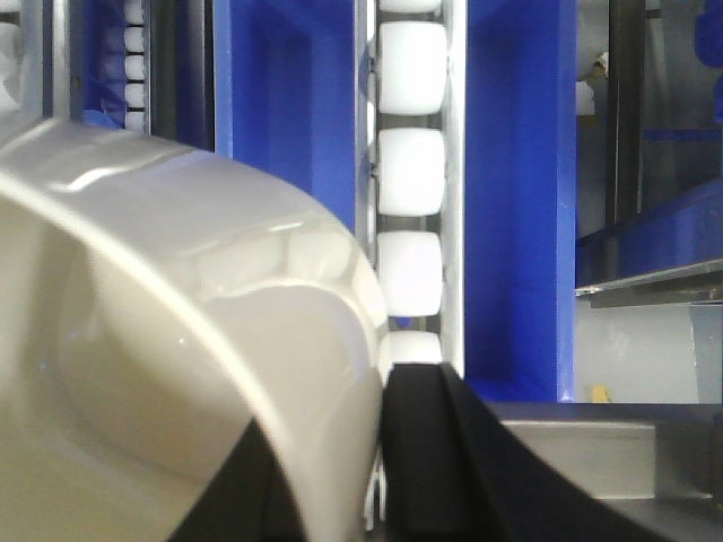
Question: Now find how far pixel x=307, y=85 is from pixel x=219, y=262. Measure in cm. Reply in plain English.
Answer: They're about 66.4 cm apart.

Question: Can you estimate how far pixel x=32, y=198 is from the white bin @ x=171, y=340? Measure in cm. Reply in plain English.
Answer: Straight line: 9.2 cm.

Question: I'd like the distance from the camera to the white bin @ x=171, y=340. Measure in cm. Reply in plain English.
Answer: Close to 15.9 cm.

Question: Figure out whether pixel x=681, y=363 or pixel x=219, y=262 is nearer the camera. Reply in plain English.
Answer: Going with pixel x=219, y=262.

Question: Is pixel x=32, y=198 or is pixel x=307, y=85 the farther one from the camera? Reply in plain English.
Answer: My answer is pixel x=307, y=85.

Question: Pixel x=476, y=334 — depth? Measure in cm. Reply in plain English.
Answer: Somewhere near 62.0 cm.

